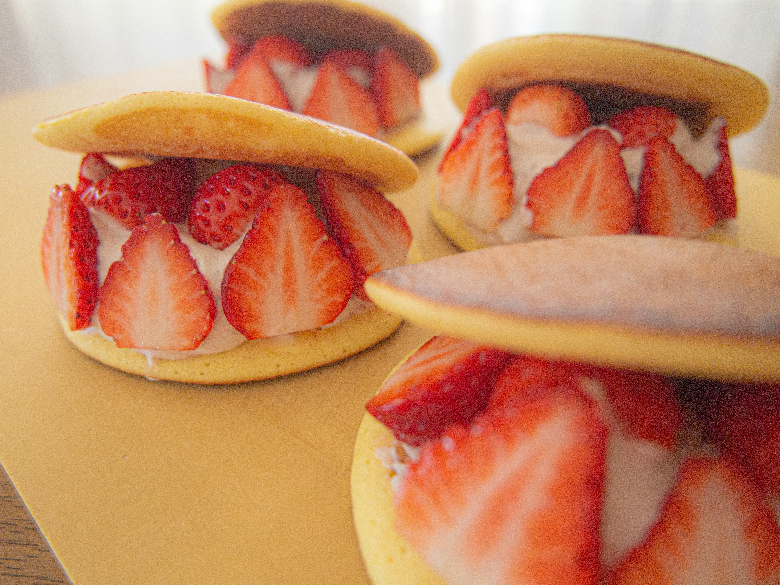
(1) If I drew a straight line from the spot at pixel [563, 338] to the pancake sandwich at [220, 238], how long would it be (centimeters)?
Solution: 10 centimeters.
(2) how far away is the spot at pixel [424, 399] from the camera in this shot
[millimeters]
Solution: 145 millimeters.
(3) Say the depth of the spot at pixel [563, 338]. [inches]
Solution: 4 inches.
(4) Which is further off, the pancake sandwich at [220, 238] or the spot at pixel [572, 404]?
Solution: The pancake sandwich at [220, 238].
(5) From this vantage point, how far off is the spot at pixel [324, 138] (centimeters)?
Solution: 17 centimeters.
